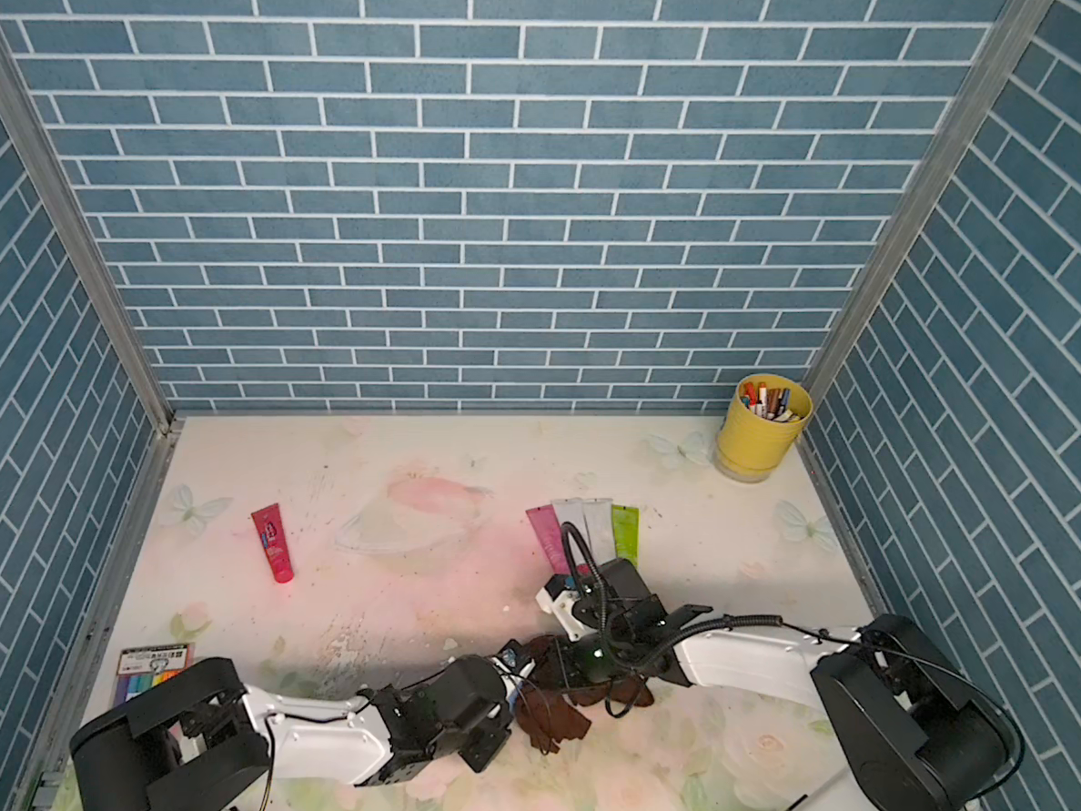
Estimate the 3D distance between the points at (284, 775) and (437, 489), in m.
0.647
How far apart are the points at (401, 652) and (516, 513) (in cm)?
29.7
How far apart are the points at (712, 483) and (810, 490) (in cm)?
16.7
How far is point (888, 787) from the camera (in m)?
0.470
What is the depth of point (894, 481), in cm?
102.6
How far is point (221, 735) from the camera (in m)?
0.493
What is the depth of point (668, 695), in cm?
90.5
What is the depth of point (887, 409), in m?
1.029
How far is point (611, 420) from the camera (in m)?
1.255
